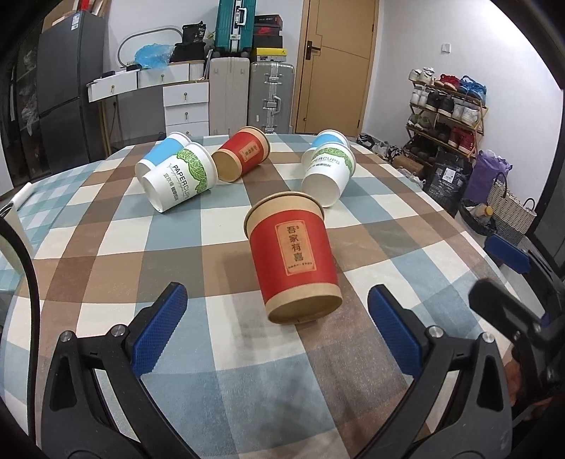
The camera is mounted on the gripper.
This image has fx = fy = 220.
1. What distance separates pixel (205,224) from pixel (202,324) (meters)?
0.13m
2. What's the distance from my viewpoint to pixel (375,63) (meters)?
1.96m
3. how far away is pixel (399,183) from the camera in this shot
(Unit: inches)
16in
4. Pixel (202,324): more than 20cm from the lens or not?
no
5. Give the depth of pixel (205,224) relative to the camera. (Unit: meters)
0.25m
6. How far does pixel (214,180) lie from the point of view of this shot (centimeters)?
28cm
